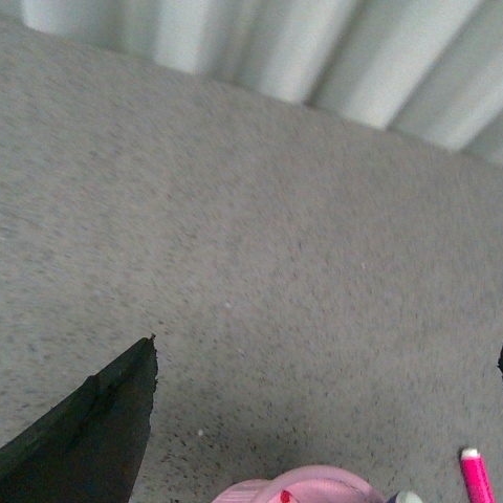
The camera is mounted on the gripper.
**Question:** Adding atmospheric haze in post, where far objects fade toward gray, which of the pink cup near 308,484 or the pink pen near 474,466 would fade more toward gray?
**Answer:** the pink pen

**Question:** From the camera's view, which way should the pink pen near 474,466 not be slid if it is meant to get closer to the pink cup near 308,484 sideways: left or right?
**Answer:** right

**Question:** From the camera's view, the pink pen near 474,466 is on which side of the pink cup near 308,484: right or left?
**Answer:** right

